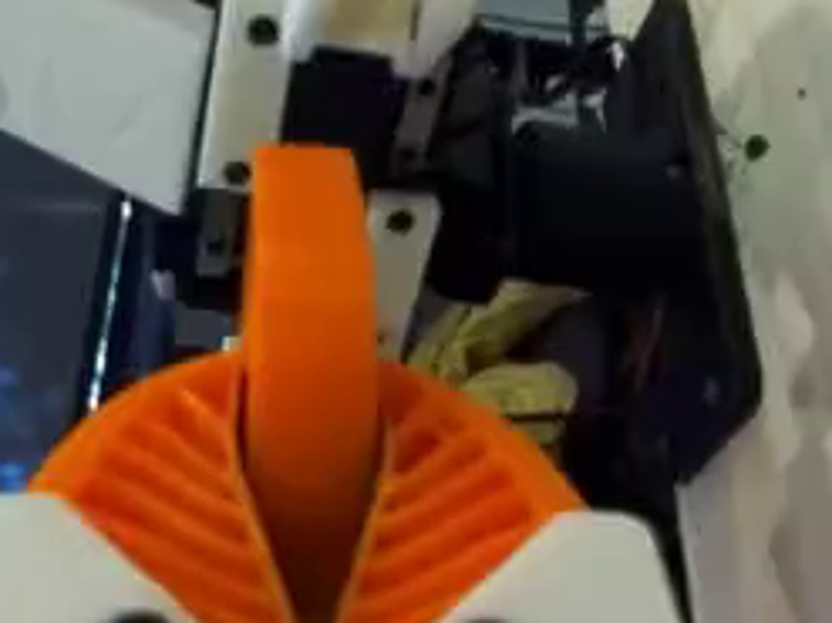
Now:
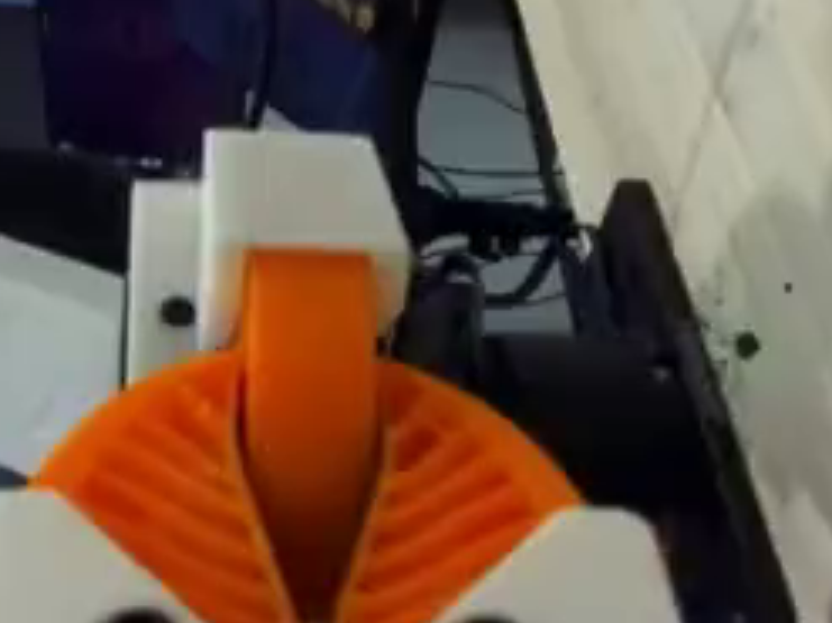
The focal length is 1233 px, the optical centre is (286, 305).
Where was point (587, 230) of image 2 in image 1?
[622, 42]
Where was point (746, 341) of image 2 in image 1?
[755, 144]
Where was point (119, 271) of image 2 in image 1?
out of view
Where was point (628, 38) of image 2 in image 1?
out of view
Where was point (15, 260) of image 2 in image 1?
out of view
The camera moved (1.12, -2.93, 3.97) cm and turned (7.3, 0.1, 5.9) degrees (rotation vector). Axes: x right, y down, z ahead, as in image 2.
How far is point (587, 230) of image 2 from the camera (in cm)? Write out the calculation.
Match in image 1: (622, 42)
Lens distortion: small
Corrected for the turn = (622, 42) rotated by (-7.3, -0.1, -5.9) degrees = (593, 170)
Disparity in y = 170 - 230 = -60 px
Pixels from centre = 170 - 305 = -135 px
Depth = (focal length * move down - pixels from centre * move ahead) / disparity = (1233 * (-2.93) - (-135) * 3.97) / (-60) = (-3612.69 - (-535.95)) / (-60) = -3076.74 / (-60) = 51.3 cm
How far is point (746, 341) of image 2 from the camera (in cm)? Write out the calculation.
Match in image 1: (755, 144)
Lens distortion: small
Corrected for the turn = (755, 144) rotated by (-7.3, -0.1, -5.9) degrees = (737, 255)
Disparity in y = 255 - 341 = -86 px
Pixels from centre = 255 - 305 = -50 px
Depth = (focal length * move down - pixels from centre * move ahead) / disparity = (1233 * (-2.93) - (-50) * 3.97) / (-86) = (-3612.69 - (-198.5)) / (-86) = -3414.19 / (-86) = 39.7 cm
